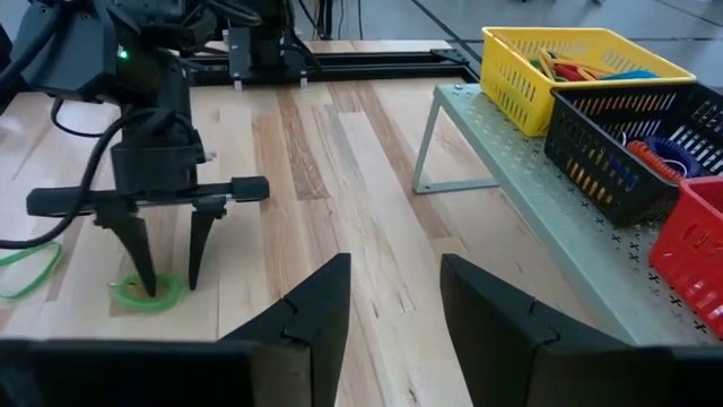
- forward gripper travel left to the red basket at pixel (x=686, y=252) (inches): 3
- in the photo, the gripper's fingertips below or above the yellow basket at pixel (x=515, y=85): below
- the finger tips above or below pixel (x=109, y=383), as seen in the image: above
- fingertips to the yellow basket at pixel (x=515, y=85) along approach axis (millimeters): 237
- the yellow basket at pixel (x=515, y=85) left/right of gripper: right
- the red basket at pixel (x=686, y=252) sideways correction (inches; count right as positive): 7
